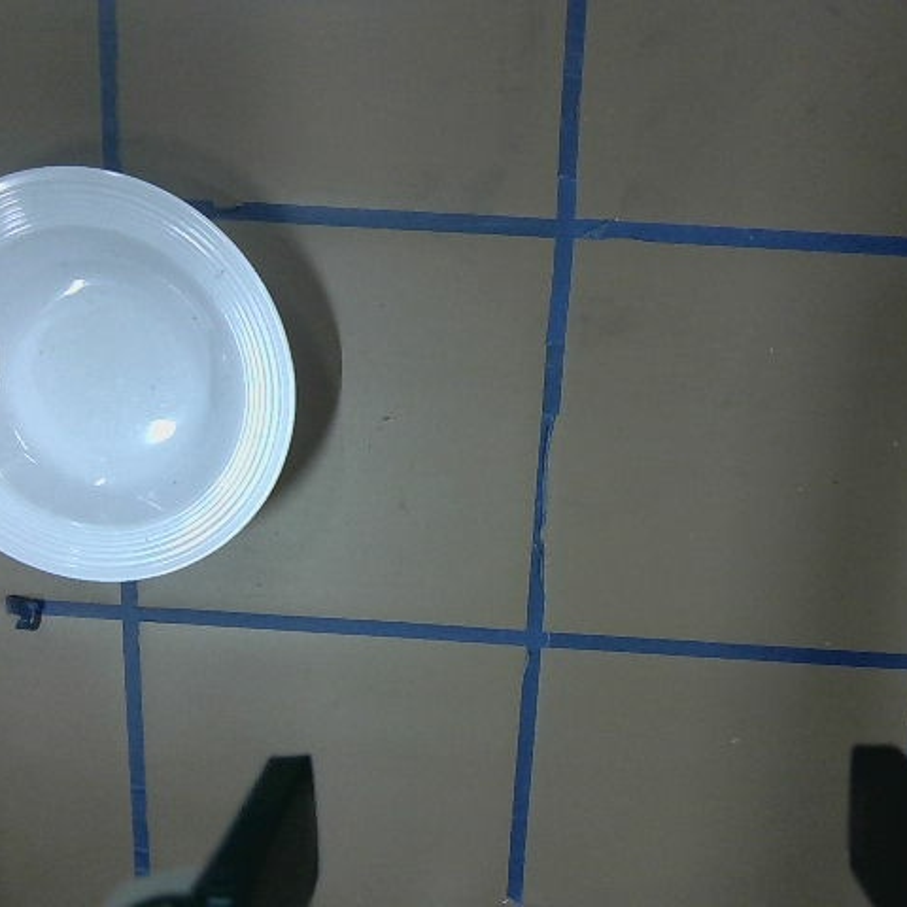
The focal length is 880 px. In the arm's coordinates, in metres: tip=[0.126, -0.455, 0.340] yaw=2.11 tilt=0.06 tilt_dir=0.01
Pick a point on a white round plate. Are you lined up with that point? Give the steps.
White round plate: pixel (99, 369)
Spot straight below the gripper: (553, 455)
Error right in the picture ≈ -0.255 m
Error up in the picture ≈ 0.055 m
Picture right, in the arm's axes = (cos(yaw), sin(yaw)) = (cos(2.11), sin(2.11)) = (-0.513, 0.858)
Picture up, in the arm's axes = (-sin(yaw), cos(yaw)) = (-0.858, -0.513)
Move = error right × picture right + error up × picture up = -0.255 × (-0.513, 0.858) + 0.055 × (-0.858, -0.513) = (0.084, -0.247) m
New position = tip + move = (0.126, -0.455) + (0.084, -0.247) = (0.210, -0.702) m
Distance to move = √(0.084² + (-0.247)²) = 0.261 m
Lined up (within 0.02 m)? 0.261 ≥ 0.02, so no
